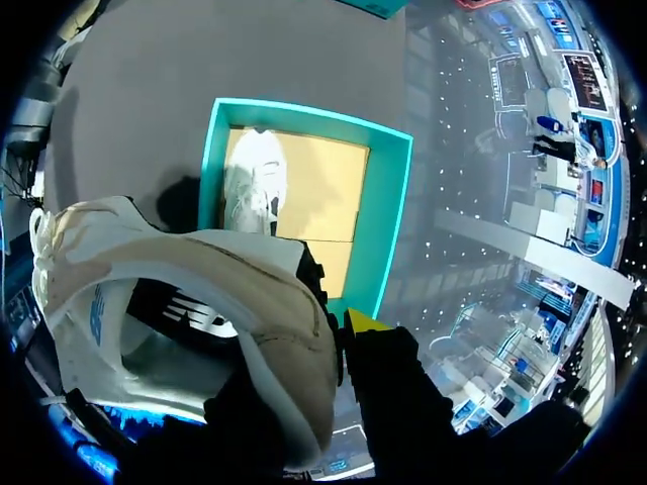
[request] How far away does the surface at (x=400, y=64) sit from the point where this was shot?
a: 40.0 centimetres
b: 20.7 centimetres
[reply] a
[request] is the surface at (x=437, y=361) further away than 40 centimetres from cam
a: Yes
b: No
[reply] a
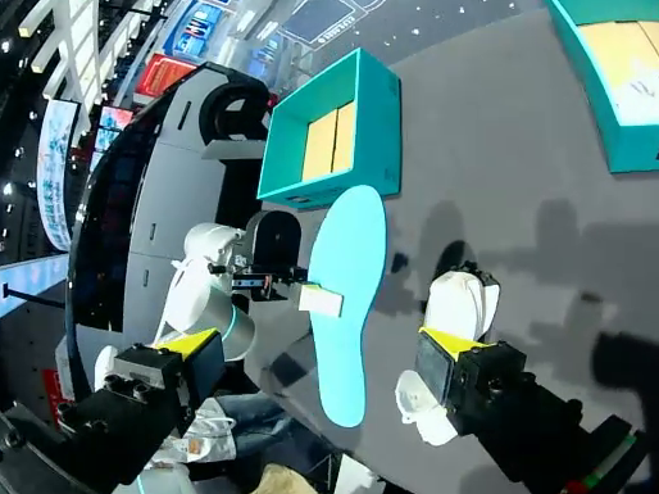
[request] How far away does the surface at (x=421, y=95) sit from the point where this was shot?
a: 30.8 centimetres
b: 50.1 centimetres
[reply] b
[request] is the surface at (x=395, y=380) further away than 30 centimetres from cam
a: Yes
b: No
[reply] a
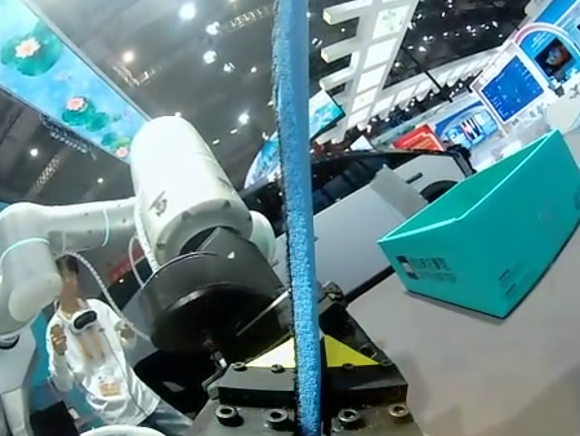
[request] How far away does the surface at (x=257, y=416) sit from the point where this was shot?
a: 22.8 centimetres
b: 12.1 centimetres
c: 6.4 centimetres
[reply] c
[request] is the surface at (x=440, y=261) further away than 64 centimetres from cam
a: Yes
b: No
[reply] b
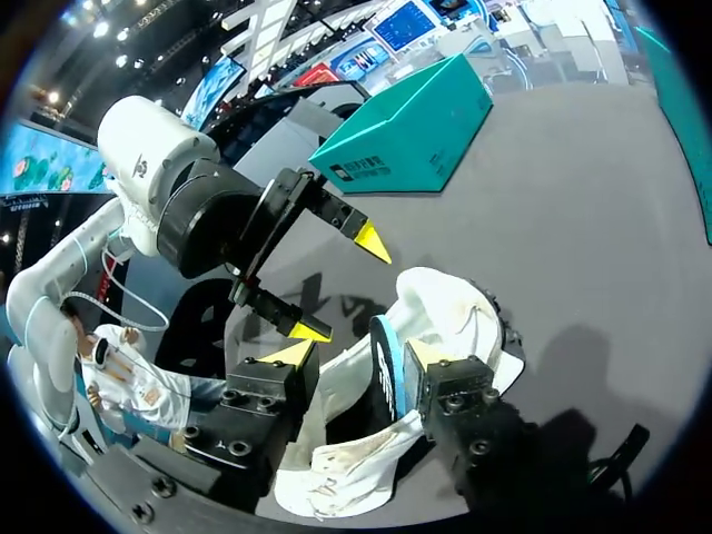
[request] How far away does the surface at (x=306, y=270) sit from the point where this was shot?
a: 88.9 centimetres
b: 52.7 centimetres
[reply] b
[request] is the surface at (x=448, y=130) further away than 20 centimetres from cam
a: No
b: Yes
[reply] b
